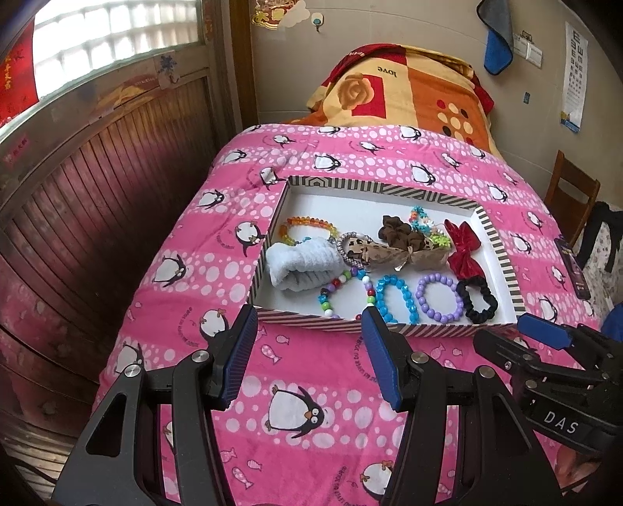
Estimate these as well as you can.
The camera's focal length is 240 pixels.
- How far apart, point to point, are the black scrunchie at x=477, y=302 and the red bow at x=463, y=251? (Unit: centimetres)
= 7
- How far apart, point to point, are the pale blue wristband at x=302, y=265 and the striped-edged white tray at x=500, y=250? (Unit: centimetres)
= 29
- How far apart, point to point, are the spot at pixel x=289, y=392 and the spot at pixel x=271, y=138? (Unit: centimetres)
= 49
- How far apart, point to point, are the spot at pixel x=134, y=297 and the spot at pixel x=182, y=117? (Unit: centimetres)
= 44
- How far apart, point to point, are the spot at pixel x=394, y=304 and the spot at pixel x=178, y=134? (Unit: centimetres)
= 56
